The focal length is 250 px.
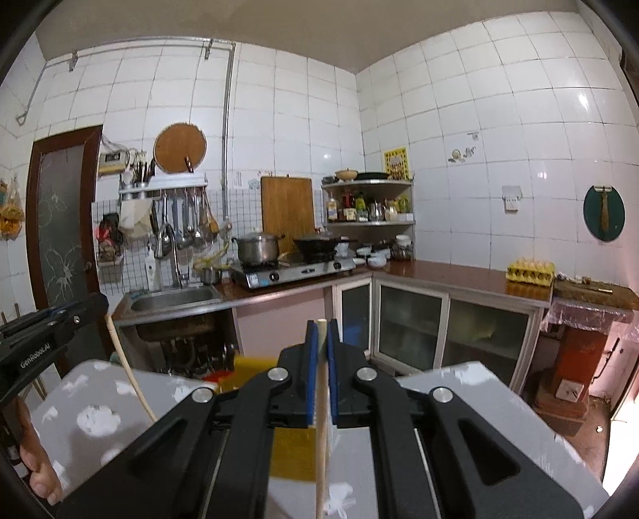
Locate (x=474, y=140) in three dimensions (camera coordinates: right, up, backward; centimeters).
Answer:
(109.1, 86.2, -133.9)

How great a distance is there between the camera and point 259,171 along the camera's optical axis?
65.87 inches

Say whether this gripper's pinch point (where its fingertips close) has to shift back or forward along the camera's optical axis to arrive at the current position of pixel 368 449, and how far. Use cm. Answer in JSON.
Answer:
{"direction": "forward", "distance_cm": 16.4}

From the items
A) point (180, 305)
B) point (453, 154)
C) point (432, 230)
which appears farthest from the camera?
point (432, 230)

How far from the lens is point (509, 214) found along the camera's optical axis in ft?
4.069

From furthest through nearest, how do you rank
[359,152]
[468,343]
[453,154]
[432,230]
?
[359,152], [432,230], [453,154], [468,343]

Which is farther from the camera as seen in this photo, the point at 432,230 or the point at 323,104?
the point at 323,104

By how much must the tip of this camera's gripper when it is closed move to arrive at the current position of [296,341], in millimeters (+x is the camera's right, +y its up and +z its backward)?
(-142, -423, -1246)

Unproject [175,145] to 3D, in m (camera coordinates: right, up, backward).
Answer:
(-0.949, 0.770, -1.282)

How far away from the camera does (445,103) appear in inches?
56.30

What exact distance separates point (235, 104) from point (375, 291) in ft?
5.568

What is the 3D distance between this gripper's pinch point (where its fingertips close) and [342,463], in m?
0.297

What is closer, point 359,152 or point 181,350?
point 181,350

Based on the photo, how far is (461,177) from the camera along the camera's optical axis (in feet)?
4.905

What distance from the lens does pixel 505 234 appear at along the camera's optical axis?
1.295 metres

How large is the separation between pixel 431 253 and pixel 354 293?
2.550ft

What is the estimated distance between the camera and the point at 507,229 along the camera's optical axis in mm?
1275

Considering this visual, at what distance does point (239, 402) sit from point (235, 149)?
5.901 feet

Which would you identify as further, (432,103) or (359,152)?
(359,152)

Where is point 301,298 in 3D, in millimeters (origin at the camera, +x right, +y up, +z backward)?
(-104, -201, -1360)

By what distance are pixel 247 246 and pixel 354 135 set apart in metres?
1.586

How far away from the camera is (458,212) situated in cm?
157.2

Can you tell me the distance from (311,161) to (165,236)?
4.196 ft

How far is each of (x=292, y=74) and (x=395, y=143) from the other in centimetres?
111.7

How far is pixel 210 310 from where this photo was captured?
3.330ft

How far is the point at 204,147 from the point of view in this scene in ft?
4.599

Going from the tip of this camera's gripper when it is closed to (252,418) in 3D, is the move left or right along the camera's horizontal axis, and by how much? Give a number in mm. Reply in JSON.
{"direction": "left", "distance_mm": 20}
